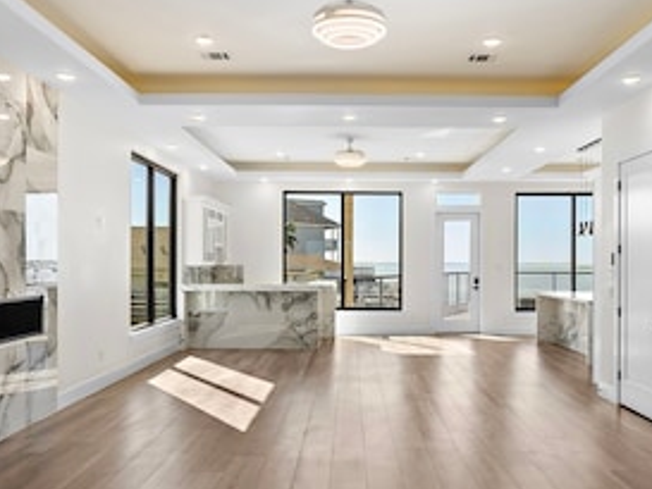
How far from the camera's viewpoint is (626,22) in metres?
4.50

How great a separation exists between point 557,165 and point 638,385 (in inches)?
248

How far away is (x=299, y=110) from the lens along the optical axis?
6.13m

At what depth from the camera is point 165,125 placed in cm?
690

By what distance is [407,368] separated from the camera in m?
7.71

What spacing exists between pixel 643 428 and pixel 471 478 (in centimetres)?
195

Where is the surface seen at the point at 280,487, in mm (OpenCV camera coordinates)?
(-239, 1326, 3617)

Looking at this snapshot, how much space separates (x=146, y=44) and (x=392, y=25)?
189cm

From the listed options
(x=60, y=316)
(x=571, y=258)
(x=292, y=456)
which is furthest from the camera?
(x=571, y=258)

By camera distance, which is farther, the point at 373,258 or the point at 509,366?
the point at 373,258

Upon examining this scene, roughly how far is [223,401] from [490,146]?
5.08 m

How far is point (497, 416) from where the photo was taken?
17.3 ft

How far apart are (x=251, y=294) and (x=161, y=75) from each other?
4053 millimetres

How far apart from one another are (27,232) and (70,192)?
0.93m

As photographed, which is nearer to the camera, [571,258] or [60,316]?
[60,316]

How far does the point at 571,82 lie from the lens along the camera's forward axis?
5792 millimetres

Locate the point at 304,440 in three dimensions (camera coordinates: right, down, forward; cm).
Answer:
(-14, 136, 460)

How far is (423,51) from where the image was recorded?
5.14 meters

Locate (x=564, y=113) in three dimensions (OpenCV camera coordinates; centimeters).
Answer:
(221, -120, 605)

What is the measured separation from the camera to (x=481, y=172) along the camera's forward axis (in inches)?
406

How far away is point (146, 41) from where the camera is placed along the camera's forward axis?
5.07 metres

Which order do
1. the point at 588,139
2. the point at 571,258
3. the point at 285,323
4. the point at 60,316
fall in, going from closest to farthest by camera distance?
the point at 60,316
the point at 588,139
the point at 285,323
the point at 571,258

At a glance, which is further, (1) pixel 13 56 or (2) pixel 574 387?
(2) pixel 574 387
